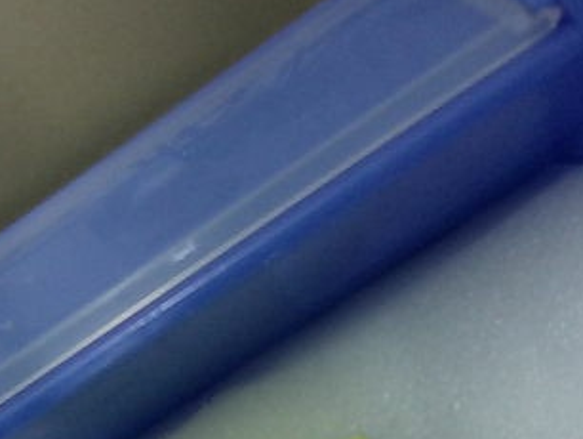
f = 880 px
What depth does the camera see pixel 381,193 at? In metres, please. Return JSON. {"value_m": 0.149}
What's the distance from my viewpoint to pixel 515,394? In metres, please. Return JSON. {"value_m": 0.180}
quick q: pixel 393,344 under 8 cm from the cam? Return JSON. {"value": false}
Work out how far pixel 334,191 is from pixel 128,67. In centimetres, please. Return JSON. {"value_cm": 8.4}
